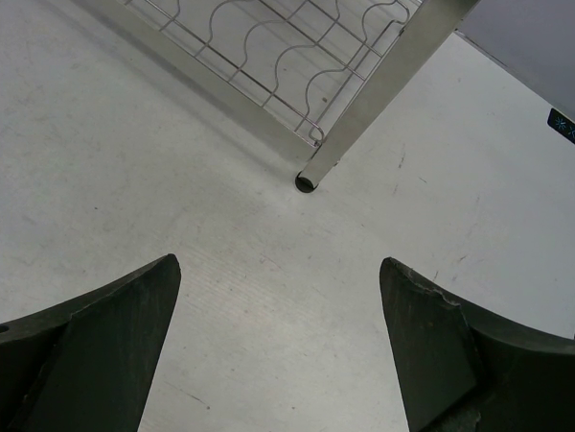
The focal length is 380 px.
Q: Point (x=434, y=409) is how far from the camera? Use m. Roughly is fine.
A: 0.09 meters.
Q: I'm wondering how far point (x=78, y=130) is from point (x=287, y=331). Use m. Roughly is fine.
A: 0.27 meters.
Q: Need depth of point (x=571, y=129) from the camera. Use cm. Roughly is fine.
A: 53 centimeters.
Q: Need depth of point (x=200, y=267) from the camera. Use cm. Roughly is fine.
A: 34 centimeters.
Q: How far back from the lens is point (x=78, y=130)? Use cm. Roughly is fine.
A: 35 centimeters.
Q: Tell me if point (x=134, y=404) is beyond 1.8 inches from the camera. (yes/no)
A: Yes.
